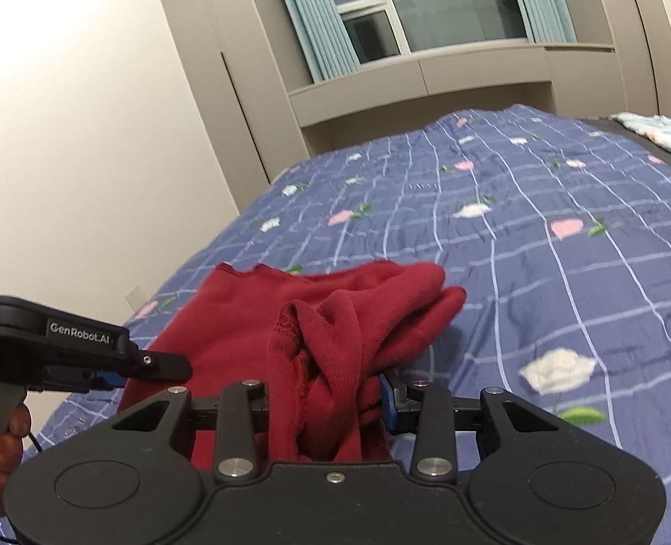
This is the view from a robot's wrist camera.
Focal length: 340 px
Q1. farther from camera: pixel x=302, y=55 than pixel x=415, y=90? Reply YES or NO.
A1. YES

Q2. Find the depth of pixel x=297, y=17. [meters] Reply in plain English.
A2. It's about 1.71 m away.

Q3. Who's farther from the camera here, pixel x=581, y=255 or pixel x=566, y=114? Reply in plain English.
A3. That's pixel x=566, y=114.

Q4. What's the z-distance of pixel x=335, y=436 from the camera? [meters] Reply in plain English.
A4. Roughly 0.12 m from the viewpoint.

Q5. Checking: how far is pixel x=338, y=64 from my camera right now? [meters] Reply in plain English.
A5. It's 1.84 m away.

